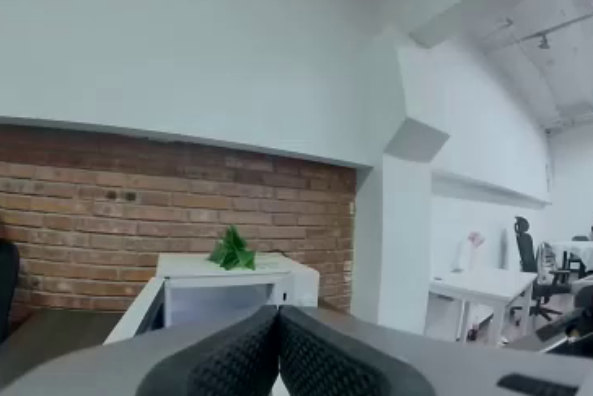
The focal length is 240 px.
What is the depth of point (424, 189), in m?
1.24
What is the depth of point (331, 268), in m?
1.16
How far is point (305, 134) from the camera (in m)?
1.01
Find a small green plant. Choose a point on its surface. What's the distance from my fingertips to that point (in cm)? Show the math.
Where the fingertips would meet: at (295, 302), depth ≈ 11.0 cm
Small green plant: at (230, 250), depth ≈ 66.6 cm
Ahead = object depth - fingertip depth = 66.6 - 11.0 = 55.6 cm
Right of the fingertips ≈ -14.1 cm
Down from the fingertips ≈ 11.7 cm
Straight-line distance = √(ahead² + right² + down²) = √(55.6² + (-14.1)² + 11.7²) = 58.5 cm
